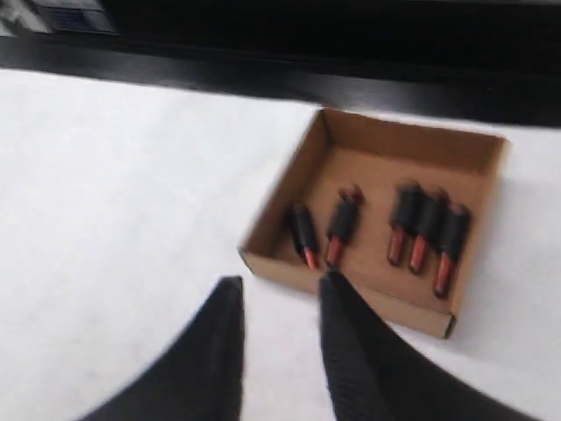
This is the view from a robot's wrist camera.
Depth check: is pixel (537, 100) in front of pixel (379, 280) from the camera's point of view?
No
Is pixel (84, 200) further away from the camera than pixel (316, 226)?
Yes
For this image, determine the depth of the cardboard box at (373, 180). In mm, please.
440
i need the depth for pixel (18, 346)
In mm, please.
408
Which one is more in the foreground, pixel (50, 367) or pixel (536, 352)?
pixel (536, 352)
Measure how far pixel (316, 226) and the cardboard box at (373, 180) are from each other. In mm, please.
78
